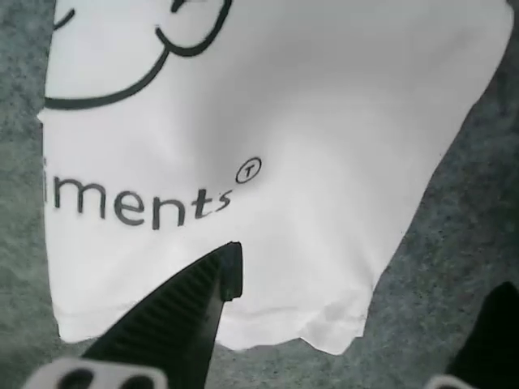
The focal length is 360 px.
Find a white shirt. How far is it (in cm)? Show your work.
Position in the image: (244, 121)
Edge pixels: (44, 177), (431, 177)
Span in the image = 431 - 44 = 387 px
True span ≈ 17.2 cm
Depth = focal length · true span / span in the image = 360 · 17.2 / 387 = 16.0 cm
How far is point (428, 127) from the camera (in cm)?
15.4
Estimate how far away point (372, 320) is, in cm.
20.4
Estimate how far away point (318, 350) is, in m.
0.215
